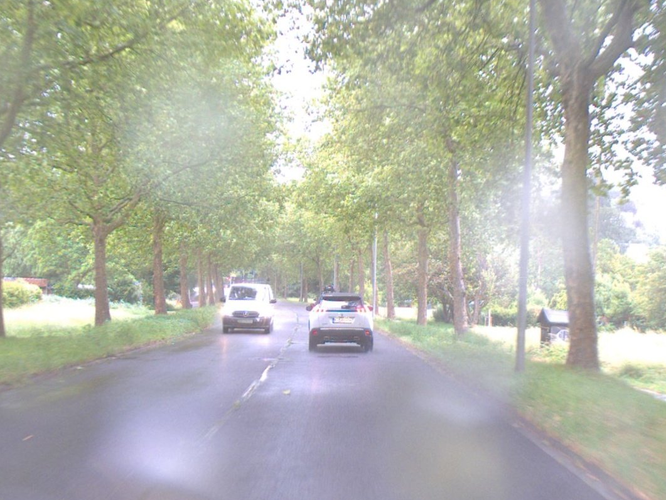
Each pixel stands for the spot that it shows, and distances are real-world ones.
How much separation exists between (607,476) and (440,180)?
32123 mm

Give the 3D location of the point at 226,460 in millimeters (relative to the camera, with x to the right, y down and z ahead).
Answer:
(-975, 1835, 9278)

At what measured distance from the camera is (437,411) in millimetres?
13466

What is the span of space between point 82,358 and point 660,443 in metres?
14.4

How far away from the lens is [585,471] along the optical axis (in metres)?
8.95

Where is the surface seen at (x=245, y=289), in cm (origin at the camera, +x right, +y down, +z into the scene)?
(-364, 159, 4233)

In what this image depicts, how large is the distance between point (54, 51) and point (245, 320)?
17.0m

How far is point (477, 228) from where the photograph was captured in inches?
1831

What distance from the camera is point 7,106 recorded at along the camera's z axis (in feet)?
94.3

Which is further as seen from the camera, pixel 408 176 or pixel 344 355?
pixel 408 176

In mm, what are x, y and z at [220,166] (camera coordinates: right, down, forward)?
(-4567, -3206, 41466)

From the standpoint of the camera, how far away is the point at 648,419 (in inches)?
441

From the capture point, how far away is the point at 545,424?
38.4 feet

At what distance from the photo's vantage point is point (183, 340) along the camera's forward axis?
3426 centimetres

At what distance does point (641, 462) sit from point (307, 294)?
18553 millimetres

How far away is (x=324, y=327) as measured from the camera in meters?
26.7

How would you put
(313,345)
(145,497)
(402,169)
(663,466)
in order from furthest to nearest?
(402,169) → (313,345) → (663,466) → (145,497)

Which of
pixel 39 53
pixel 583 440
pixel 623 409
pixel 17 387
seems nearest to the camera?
pixel 583 440

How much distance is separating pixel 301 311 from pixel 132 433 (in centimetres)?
1566

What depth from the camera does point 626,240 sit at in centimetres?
795

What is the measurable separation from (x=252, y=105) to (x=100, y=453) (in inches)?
1328

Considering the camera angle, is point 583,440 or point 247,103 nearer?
point 583,440

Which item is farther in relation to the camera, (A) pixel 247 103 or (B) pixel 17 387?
(A) pixel 247 103
